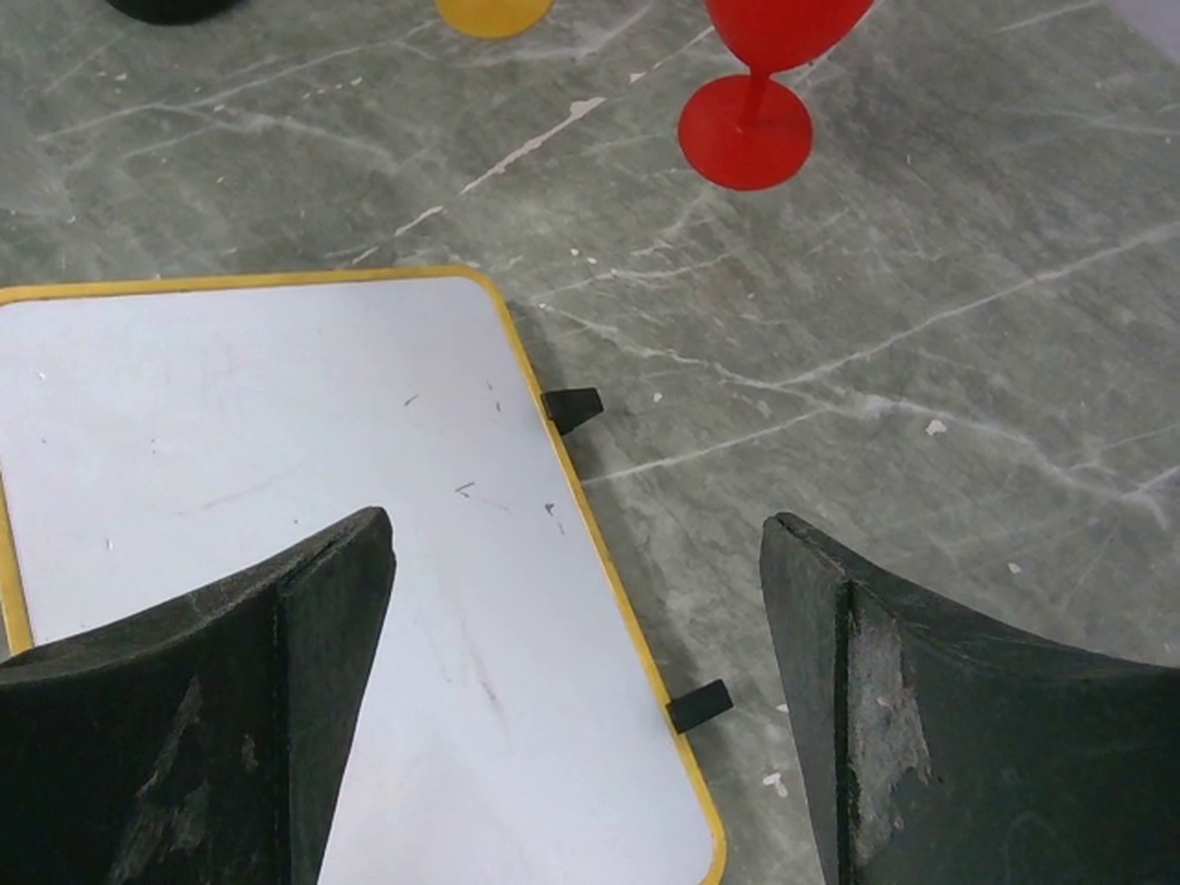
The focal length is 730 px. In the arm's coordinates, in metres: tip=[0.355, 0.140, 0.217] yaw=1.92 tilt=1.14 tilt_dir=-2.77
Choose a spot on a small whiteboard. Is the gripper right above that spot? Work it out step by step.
Small whiteboard: pixel (194, 423)
Where the gripper would land: (612, 576)
Error right in the picture ≈ -0.152 m
Error up in the picture ≈ 0.049 m
Picture right, in the arm's axes = (cos(yaw), sin(yaw)) = (cos(1.92), sin(1.92)) = (-0.342, 0.940)
Picture up, in the arm's axes = (-sin(yaw), cos(yaw)) = (-0.940, -0.342)
Move = error right · picture right + error up · picture up = -0.152 · (-0.342, 0.940) + 0.049 · (-0.940, -0.342) = (0.006, -0.160) m
Goal = tip + move = (0.355, 0.140) + (0.006, -0.160) = (0.361, -0.020) m
Distance to move = √(0.006² + (-0.160)²) = 0.160 m
Lined up (within 0.02 m)? 0.160 ≥ 0.02, so no
